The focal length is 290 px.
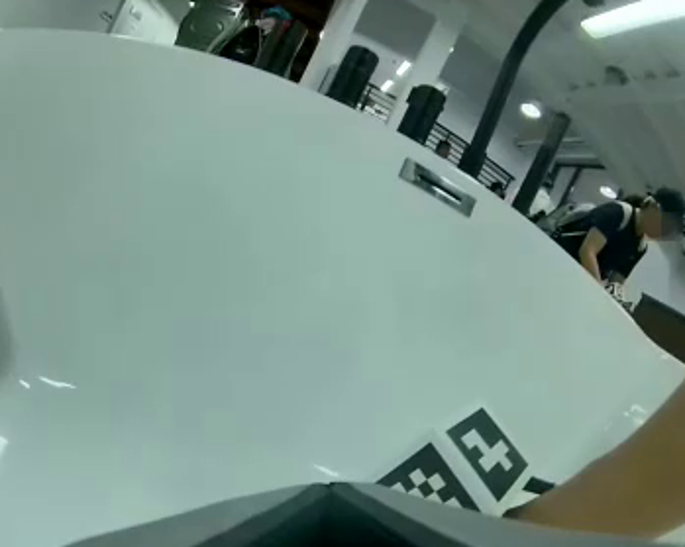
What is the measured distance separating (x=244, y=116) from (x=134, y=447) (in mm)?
479

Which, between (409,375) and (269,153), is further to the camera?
(409,375)

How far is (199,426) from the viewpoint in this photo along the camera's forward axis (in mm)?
365

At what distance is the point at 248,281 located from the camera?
365 millimetres

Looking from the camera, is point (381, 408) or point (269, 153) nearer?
point (269, 153)

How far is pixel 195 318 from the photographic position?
1.167 ft

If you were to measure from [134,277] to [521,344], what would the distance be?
1.945 ft

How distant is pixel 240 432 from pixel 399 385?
9.96 inches

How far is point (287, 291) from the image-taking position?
37.7 cm

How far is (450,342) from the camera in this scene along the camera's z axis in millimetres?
429

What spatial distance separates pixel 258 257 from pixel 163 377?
8.35 inches

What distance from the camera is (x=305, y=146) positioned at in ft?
1.178

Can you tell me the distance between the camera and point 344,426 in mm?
413

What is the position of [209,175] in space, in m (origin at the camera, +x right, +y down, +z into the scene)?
(-0.156, -0.122, 0.342)

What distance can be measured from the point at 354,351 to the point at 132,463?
1.242 feet

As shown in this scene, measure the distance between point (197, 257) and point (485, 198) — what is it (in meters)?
0.392

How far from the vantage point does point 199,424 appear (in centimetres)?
36.5

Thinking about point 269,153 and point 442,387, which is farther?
point 442,387

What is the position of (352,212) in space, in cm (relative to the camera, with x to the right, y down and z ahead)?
(1.2, -7.7, 38.0)

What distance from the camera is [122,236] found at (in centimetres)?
32.6

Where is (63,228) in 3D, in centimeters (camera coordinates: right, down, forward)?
(-35.5, -7.9, 30.5)
